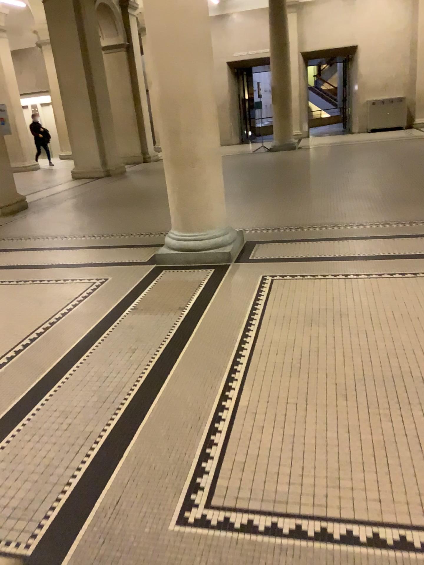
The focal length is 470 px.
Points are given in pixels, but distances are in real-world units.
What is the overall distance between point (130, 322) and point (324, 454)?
1730mm

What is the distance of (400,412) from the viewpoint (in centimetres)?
202

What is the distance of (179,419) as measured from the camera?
2.13m

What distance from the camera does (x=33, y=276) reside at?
4.37 metres

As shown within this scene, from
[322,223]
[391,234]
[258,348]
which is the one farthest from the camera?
[322,223]

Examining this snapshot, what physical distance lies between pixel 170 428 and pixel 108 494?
0.41m

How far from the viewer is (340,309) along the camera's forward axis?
9.99 feet

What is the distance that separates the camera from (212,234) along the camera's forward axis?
4.36m

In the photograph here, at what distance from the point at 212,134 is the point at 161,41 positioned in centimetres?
83

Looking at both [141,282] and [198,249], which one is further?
[198,249]

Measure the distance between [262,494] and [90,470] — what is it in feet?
2.24

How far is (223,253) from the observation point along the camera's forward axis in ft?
14.1

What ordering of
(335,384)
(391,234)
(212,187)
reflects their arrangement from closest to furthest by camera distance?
1. (335,384)
2. (212,187)
3. (391,234)

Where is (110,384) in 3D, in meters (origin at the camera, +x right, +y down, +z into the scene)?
(-0.53, 0.57, 2.48)

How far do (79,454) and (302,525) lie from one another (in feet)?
3.15

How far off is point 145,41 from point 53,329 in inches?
95.2

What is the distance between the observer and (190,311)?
3.27 metres

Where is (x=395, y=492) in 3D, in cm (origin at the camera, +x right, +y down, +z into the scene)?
(64, 74, 162)

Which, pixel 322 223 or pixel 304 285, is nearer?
pixel 304 285

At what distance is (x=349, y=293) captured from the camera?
10.7 ft

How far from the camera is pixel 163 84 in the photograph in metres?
3.93

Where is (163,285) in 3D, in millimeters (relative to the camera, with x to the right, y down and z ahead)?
(-383, 68, 3777)

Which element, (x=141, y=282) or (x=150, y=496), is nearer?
(x=150, y=496)
